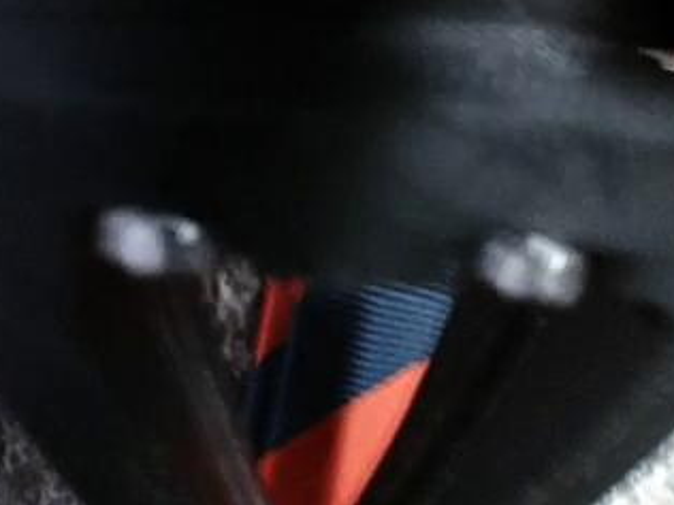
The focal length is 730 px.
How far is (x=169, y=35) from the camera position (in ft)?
0.10

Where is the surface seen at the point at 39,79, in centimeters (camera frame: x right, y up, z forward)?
(-1.3, 0.8, 3.0)

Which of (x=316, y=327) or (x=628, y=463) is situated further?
(x=316, y=327)

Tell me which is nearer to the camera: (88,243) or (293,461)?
(88,243)

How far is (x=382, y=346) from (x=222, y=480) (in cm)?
5.9

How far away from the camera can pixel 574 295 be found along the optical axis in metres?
0.04

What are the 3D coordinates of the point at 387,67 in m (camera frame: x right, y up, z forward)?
(0.002, 0.008, 0.031)

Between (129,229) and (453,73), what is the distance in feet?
0.06

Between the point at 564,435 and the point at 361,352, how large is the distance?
0.06m

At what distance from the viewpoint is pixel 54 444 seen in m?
0.04

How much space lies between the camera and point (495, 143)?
0.109 feet

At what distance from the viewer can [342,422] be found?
10.5cm

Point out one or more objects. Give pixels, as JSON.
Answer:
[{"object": "tie", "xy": [335, 459]}]

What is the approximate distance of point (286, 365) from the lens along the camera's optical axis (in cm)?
11.0

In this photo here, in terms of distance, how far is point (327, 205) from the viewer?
0.114 feet

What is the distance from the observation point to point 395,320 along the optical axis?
111mm

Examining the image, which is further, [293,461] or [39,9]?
[293,461]
